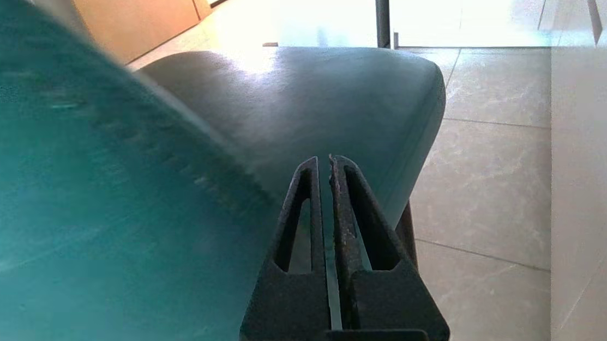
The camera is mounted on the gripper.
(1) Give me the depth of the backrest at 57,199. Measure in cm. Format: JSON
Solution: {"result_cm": 12.0}
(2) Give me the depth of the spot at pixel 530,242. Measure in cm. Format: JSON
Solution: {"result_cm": 82.0}
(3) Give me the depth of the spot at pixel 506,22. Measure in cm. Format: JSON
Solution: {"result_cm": 149.9}
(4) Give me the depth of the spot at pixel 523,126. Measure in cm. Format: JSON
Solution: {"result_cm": 115.4}
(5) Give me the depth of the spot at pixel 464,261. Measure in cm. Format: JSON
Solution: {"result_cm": 81.4}
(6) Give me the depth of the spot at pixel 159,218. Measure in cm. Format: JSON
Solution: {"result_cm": 12.4}
